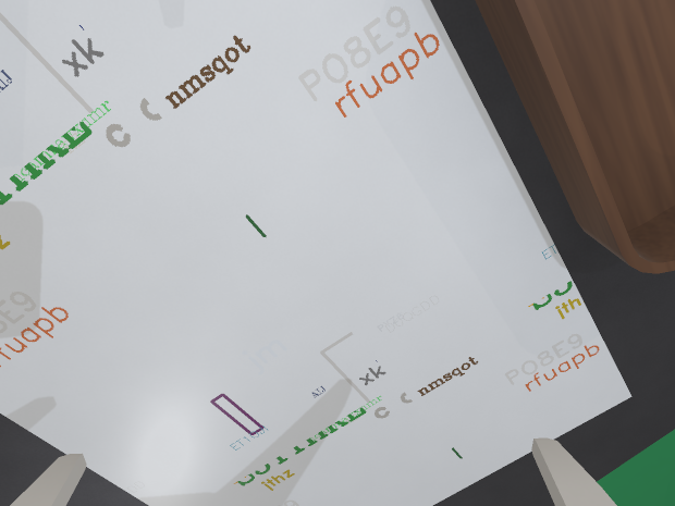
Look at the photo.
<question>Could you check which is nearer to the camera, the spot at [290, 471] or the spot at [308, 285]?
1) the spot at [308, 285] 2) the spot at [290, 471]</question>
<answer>1) the spot at [308, 285]</answer>
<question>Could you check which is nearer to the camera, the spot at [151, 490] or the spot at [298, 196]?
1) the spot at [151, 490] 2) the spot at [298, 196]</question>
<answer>2) the spot at [298, 196]</answer>
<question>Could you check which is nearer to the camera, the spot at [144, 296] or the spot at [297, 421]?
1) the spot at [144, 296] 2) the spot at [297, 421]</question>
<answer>1) the spot at [144, 296]</answer>
